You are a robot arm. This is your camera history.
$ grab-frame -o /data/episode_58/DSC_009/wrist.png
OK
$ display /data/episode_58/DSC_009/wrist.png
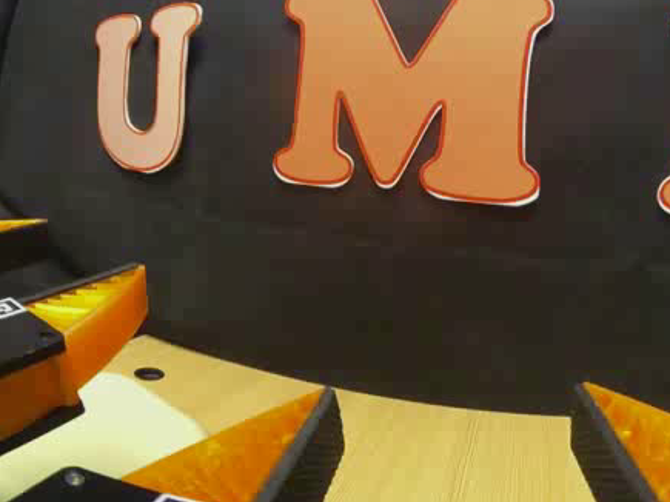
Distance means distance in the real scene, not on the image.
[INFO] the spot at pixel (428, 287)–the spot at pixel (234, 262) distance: 28.8 cm
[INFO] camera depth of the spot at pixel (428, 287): 61.8 cm
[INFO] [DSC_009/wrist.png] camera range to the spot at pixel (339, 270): 65.8 cm
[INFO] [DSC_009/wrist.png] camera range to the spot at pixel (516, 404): 63.9 cm
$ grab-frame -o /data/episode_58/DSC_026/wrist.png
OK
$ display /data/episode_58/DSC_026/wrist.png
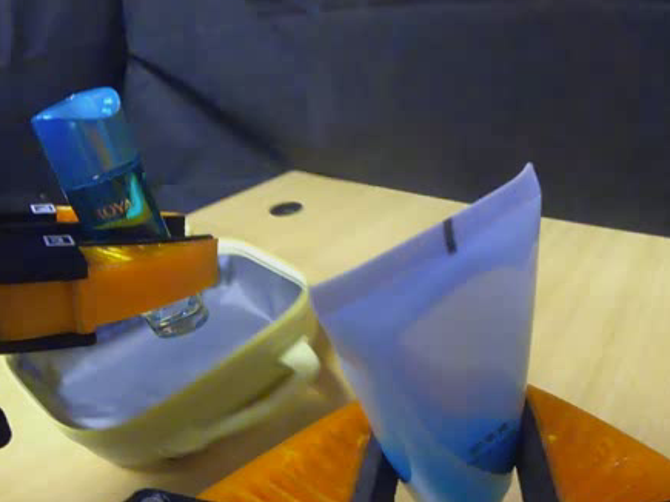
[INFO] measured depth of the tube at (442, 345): 8.8 cm
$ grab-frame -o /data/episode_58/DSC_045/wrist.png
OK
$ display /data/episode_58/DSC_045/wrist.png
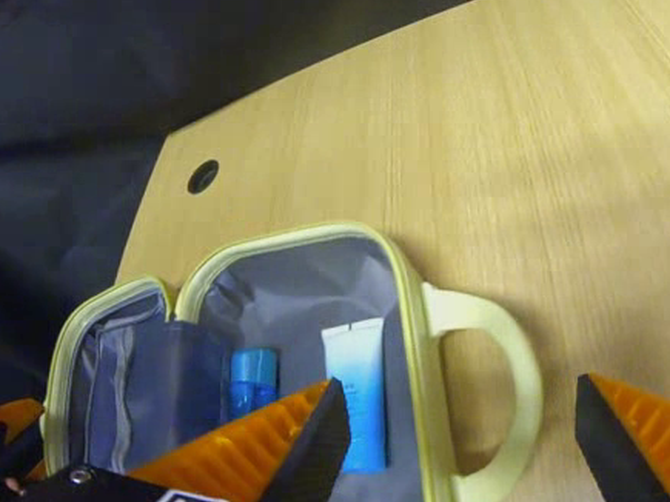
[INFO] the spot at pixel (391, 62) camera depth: 48.0 cm
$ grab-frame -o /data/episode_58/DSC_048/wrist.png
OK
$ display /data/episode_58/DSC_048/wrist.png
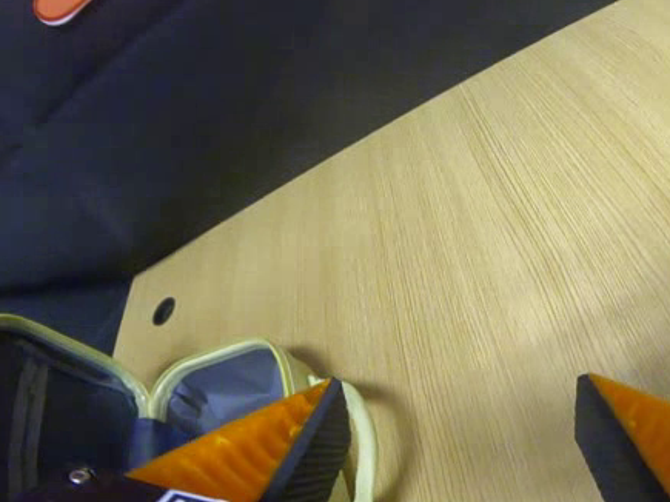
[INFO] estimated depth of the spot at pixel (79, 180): 58.1 cm
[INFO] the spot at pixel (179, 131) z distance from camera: 53.9 cm
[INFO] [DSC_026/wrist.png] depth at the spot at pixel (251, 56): 71.2 cm
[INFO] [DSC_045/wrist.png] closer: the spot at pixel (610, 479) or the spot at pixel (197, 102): the spot at pixel (610, 479)
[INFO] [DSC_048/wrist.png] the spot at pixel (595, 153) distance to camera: 37.2 cm
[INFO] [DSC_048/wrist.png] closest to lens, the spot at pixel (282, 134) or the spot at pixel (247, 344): the spot at pixel (247, 344)
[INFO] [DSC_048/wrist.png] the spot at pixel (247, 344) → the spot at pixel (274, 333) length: 7.8 cm
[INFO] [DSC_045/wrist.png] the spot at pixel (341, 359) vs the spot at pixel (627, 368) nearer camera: the spot at pixel (627, 368)
